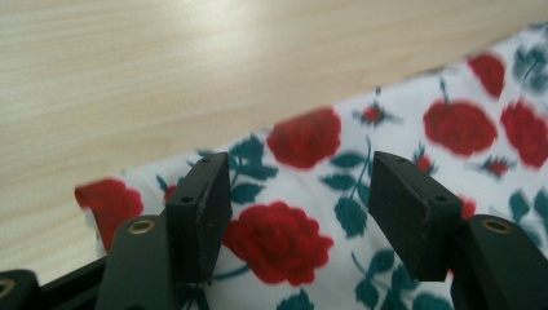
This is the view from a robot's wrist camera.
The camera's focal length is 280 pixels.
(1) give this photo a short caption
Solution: gripper over a rose-print cloth
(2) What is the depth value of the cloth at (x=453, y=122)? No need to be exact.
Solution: About 6 in from the camera.
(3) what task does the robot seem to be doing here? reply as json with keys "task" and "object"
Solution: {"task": "probably reaching to grasp or handle fabric", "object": "floral cloth"}
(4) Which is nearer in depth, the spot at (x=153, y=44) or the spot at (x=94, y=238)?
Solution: Looks like the spot at (x=94, y=238).
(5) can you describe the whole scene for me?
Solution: a black two-fingered gripper is held open over a white cloth printed with red roses and teal leaves. the cloth lies on a pale, wood-look surface, which is empty beyond the fabric's edge. the picture is a bit blurry.
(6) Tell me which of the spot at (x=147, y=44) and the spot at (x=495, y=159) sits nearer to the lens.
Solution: The spot at (x=495, y=159) is closest.
